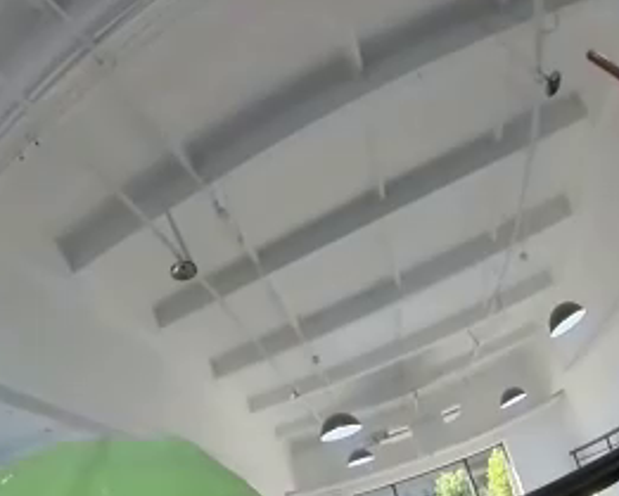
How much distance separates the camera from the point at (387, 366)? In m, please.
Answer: The depth is 6.757 m.
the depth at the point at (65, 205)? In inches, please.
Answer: The camera is 100.3 in from the point at (65, 205).
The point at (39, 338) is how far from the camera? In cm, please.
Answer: It's 207.2 cm away.
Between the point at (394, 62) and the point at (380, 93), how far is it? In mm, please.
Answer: Around 284 mm.
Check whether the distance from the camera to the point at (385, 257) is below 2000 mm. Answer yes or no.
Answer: no
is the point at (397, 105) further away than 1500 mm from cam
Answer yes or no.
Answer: yes
